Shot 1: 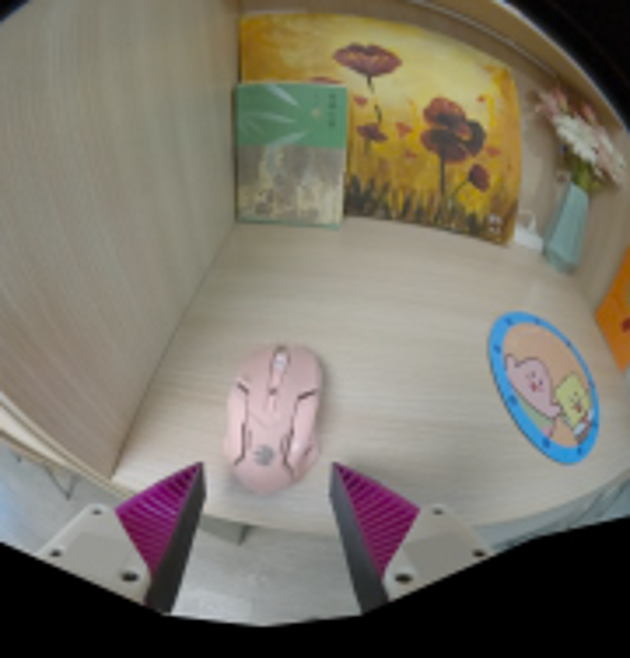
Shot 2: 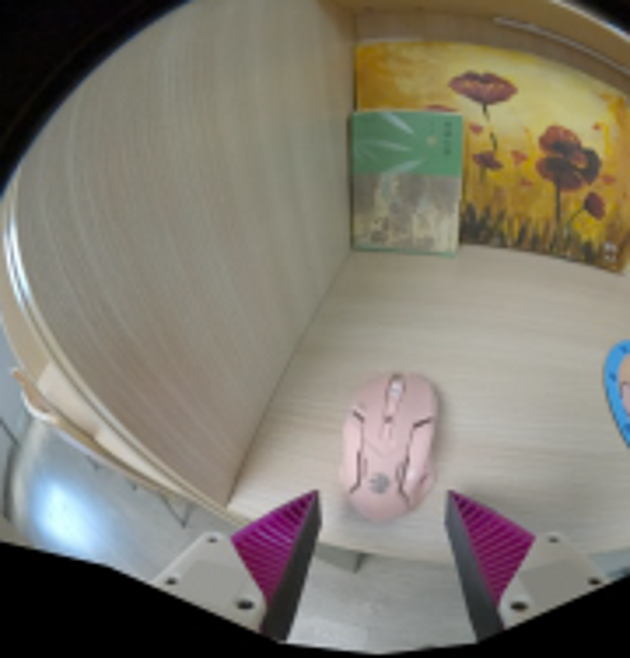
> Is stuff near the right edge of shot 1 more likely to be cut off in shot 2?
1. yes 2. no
1
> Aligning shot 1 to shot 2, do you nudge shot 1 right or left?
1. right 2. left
1
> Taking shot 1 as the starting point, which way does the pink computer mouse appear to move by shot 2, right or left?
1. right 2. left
1
